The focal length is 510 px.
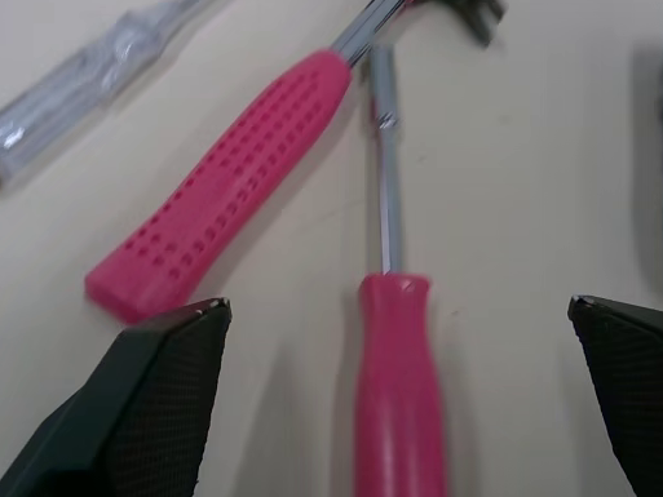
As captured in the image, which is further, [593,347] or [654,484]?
[593,347]

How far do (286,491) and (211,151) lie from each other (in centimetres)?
9.2

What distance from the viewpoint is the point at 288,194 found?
0.16m

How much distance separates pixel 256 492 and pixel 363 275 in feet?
0.21

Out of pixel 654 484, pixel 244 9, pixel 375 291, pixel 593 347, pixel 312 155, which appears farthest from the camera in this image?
pixel 244 9

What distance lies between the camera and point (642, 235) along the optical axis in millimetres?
162

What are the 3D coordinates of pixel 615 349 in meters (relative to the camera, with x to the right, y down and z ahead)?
(0.048, 0.017, 0.082)

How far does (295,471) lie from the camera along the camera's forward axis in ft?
0.40

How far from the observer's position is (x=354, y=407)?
11.9 centimetres

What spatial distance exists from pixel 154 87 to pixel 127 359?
0.419 ft

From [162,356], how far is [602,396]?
0.07 metres

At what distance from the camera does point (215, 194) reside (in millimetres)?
140

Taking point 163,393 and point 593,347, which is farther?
point 593,347

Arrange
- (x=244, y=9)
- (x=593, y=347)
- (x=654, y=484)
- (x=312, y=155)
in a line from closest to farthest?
(x=654, y=484)
(x=593, y=347)
(x=312, y=155)
(x=244, y=9)

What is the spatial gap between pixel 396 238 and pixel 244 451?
0.235ft

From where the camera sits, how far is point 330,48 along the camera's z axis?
18.1 cm

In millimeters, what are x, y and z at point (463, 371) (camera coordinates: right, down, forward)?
(37, 34, 139)

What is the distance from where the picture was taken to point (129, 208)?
0.15 m

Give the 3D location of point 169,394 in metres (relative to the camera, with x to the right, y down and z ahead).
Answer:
(-0.023, 0.021, 0.072)

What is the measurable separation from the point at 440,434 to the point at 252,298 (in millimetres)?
62

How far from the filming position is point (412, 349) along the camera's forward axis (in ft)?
0.40

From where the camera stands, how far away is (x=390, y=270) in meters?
0.14

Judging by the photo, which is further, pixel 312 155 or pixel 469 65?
pixel 469 65
